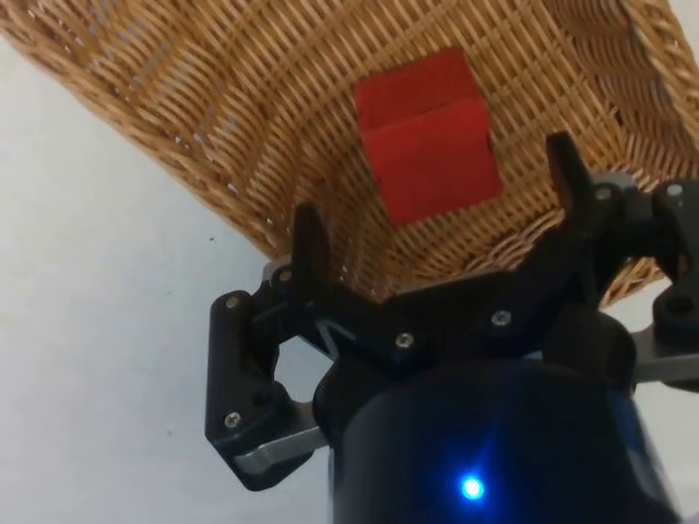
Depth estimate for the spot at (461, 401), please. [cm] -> 11.3
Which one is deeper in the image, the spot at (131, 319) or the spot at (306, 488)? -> spot at (306, 488)
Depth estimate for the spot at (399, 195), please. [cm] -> 28.1
